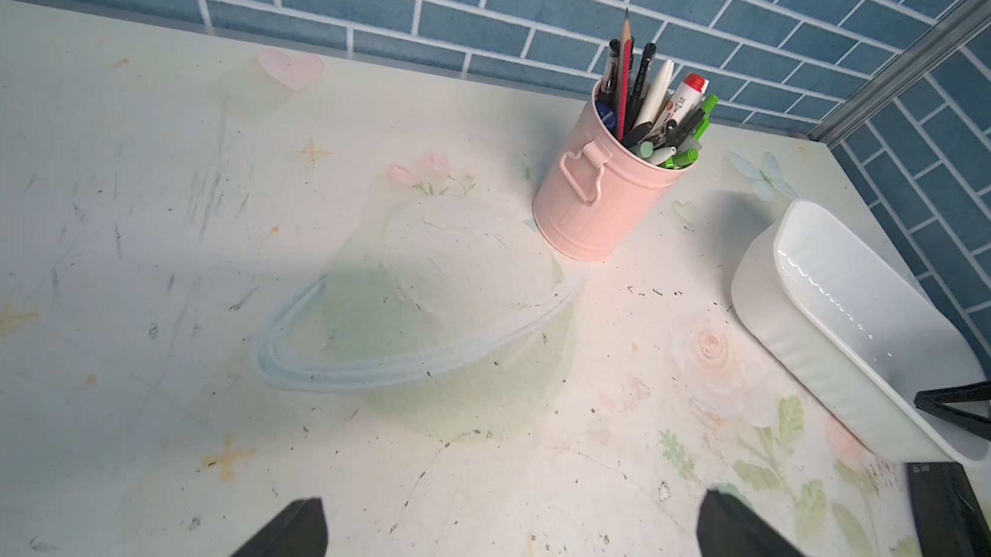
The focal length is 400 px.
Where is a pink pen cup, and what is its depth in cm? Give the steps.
Position in the image: (601, 188)
Edge pixels: (560, 152), (640, 221)
Size in pixels = sqrt((640 - 560)^2 + (221 - 152)^2) = 106 px
Physical size: about 8.4 cm
Distance = focal length * physical size / size in pixels = 400 * 8.4 / 106 = 31.7 cm
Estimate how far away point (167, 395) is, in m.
0.225
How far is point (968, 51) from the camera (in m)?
0.543
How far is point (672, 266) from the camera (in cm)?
41.1
